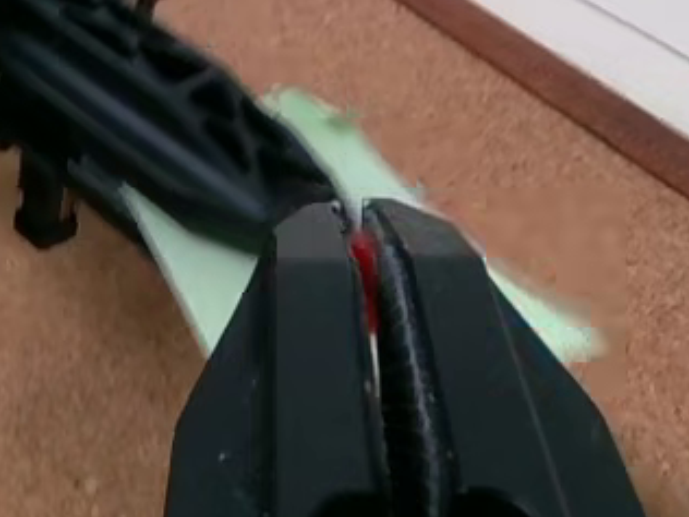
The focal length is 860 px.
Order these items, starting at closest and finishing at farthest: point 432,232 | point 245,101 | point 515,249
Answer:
point 432,232, point 245,101, point 515,249

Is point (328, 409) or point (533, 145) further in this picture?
point (533, 145)

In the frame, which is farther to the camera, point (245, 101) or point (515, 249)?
point (515, 249)

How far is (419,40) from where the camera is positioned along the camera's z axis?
0.30m

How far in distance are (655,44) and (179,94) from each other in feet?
0.74

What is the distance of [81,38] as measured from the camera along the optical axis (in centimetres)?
13.4

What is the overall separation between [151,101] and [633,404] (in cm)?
14.5

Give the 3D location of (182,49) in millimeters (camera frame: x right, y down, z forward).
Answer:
(-26, -34, 135)

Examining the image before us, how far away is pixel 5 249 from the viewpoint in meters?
0.26

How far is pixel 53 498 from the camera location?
8.54 inches

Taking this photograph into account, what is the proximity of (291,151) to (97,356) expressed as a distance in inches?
5.12

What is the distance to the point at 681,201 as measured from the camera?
0.815 ft

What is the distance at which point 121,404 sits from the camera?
0.23m

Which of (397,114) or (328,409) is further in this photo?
(397,114)

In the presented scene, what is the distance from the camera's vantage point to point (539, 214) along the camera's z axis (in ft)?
0.82

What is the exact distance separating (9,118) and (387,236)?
0.300 ft

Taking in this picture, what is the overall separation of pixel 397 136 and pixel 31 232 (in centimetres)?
12.5

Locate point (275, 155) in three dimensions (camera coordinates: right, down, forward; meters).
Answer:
(-0.010, -0.016, 0.130)

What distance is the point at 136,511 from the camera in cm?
21.4

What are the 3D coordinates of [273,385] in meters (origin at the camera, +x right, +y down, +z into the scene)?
(-0.005, 0.009, 0.067)

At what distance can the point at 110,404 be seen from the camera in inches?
9.03

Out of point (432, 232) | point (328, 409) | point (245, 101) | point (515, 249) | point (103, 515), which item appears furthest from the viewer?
point (515, 249)
